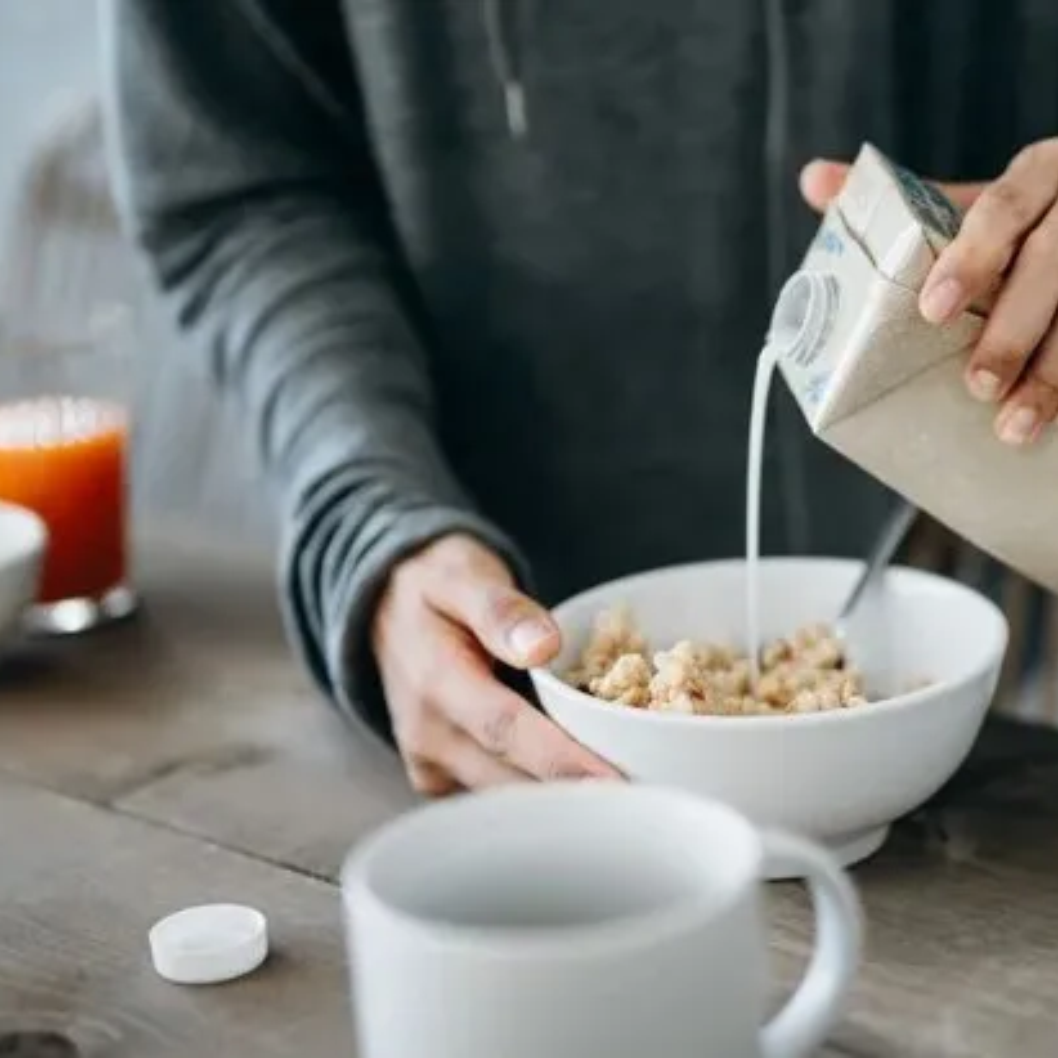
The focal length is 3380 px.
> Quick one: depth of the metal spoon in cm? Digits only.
117.4
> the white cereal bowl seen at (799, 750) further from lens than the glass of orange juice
No
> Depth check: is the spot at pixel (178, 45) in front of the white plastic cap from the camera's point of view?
No
